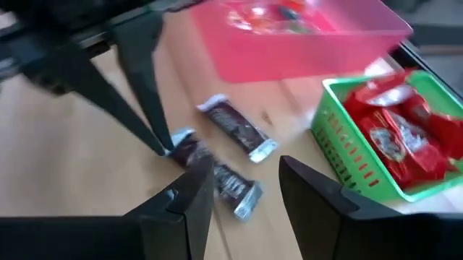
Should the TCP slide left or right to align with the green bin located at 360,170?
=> Right
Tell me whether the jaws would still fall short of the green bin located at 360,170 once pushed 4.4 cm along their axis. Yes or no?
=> Yes
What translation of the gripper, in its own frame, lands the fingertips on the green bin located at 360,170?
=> Right: 9.4 cm / down: 4.1 cm / forward: 6.8 cm
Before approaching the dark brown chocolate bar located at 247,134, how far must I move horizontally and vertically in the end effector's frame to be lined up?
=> Right: 0.4 cm / down: 2.4 cm
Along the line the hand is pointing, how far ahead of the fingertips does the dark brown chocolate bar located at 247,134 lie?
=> 10.2 cm
